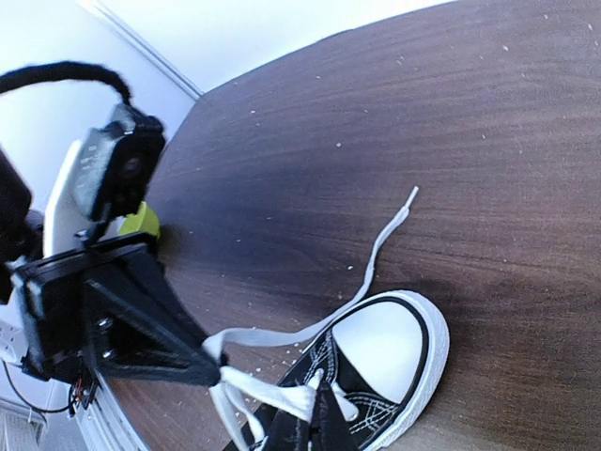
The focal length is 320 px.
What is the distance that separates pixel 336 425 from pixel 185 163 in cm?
62.5

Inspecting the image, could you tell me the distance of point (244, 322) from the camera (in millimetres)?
300

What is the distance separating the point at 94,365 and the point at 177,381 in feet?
0.17

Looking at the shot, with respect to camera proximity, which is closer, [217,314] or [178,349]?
[178,349]

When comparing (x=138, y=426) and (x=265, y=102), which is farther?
(x=265, y=102)

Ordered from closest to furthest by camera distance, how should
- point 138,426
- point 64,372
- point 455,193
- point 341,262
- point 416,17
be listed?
point 455,193 → point 341,262 → point 138,426 → point 416,17 → point 64,372

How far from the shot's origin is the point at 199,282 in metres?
0.38

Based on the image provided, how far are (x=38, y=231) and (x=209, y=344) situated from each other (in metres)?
0.15

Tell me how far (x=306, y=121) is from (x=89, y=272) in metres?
0.34

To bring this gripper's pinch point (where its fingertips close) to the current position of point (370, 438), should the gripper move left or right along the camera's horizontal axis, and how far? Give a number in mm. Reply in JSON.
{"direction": "right", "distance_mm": 35}

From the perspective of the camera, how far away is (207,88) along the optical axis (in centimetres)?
83.8

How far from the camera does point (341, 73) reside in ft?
1.40

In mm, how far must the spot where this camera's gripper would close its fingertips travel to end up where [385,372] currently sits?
83

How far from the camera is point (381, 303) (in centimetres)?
18.6

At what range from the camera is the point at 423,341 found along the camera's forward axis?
0.16 m

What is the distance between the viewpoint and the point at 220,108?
66.0cm

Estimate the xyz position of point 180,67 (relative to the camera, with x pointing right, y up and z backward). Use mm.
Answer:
(-347, 436, -770)

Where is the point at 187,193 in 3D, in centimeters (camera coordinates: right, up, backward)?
(-20.7, 5.4, -53.3)

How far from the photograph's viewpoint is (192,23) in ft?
2.00

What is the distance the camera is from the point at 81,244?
0.15m

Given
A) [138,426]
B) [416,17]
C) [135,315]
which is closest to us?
[135,315]

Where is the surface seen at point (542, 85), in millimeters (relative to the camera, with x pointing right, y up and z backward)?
(221, 128, -220)

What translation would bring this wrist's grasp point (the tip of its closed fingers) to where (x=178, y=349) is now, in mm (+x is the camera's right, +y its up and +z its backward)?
(-60, -4, -39)

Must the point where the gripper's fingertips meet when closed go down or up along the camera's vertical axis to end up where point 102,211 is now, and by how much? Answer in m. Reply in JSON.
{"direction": "up", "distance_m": 0.060}

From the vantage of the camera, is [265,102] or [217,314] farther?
[265,102]

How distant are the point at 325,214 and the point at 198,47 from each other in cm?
63.7

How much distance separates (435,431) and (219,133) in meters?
0.57
